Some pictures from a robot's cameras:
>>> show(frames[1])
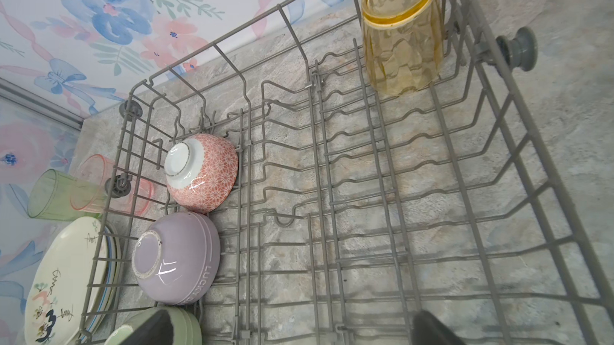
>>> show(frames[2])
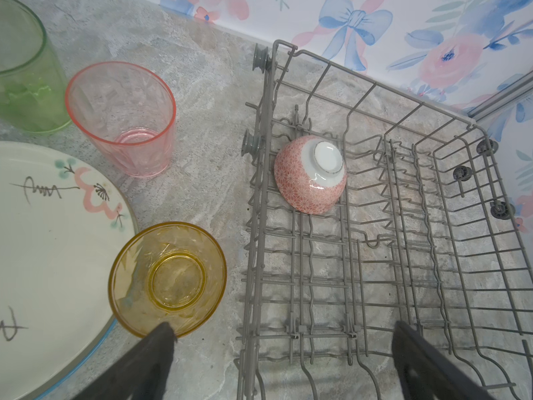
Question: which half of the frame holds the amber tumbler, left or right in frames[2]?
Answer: left

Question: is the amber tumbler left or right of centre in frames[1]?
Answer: right

